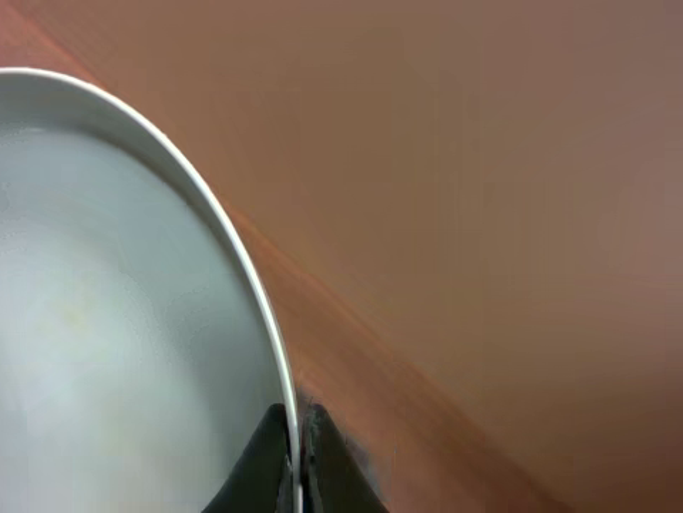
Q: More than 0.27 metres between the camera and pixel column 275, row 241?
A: Yes.
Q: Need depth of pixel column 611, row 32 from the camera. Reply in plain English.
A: From the viewpoint of this photo, pixel column 611, row 32 is 0.451 metres away.
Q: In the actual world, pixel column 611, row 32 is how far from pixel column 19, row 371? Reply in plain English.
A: Going straight from pixel column 611, row 32 to pixel column 19, row 371 covers 0.531 metres.
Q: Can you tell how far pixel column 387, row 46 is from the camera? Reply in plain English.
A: The camera's distance to pixel column 387, row 46 comes out to 0.483 metres.
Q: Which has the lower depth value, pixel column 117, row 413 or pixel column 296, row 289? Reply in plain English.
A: In the depth comparison of pixel column 117, row 413 and pixel column 296, row 289, the closer one is pixel column 117, row 413.
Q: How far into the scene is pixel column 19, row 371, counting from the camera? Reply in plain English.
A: Looking through the camera, pixel column 19, row 371 is about 0.118 metres away.
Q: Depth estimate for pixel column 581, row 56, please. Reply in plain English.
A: Pixel column 581, row 56 is at a depth of 0.465 metres.
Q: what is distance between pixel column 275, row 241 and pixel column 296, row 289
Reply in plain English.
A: The distance separating pixel column 275, row 241 and pixel column 296, row 289 is roughly 0.075 metres.
